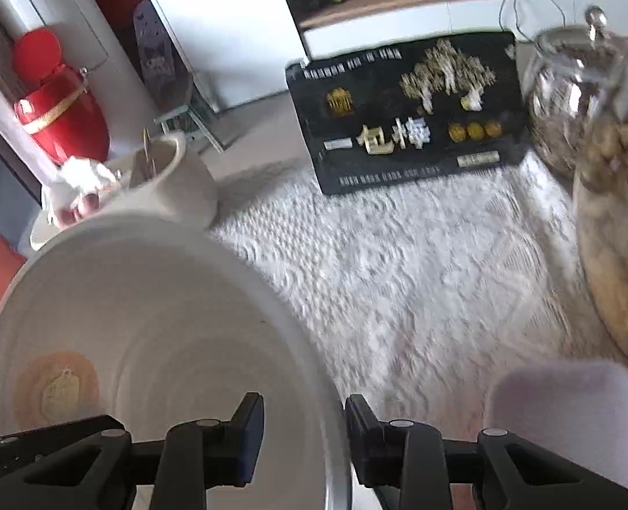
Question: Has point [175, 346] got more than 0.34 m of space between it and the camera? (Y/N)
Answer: N

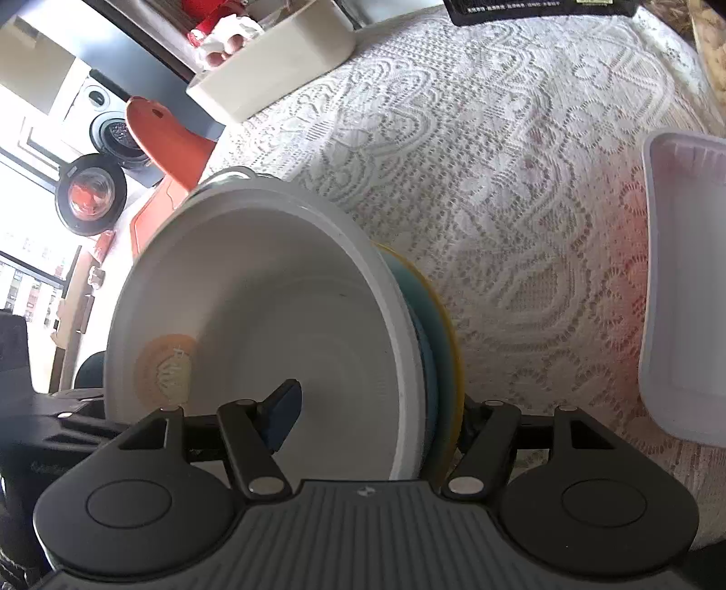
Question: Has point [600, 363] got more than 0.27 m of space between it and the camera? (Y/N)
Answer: N

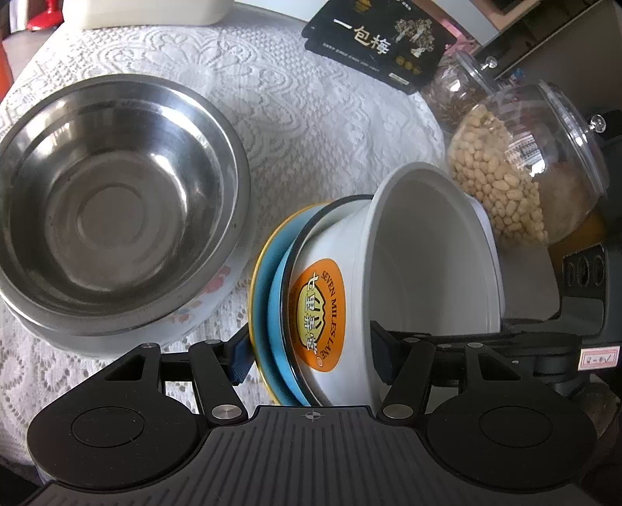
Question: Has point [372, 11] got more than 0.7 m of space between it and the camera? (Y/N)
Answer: N

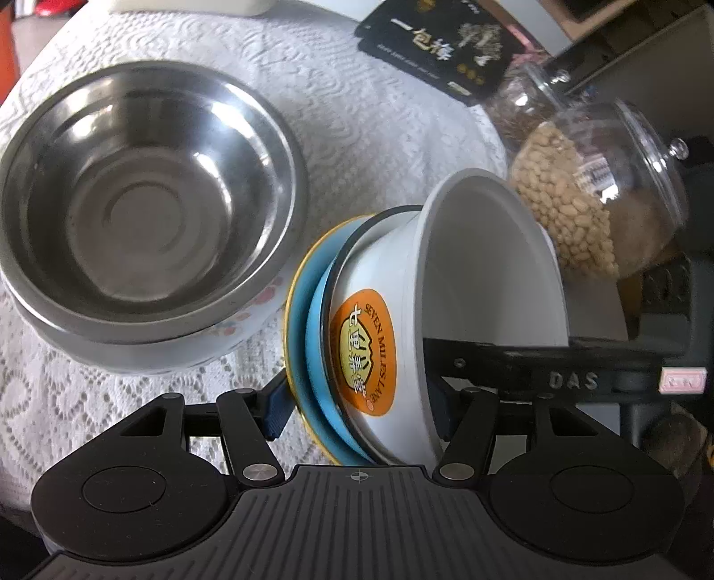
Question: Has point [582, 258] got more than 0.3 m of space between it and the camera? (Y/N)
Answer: Y

